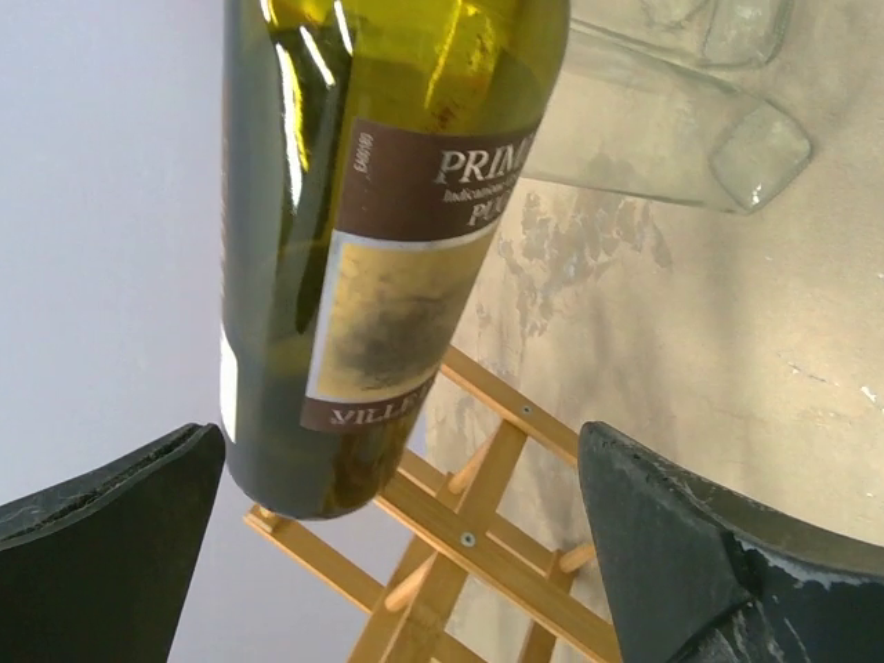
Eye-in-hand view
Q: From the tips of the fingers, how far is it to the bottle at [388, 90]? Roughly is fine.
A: Roughly 8 centimeters
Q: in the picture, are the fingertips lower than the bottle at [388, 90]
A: Yes
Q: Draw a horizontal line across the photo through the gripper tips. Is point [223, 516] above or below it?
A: Below
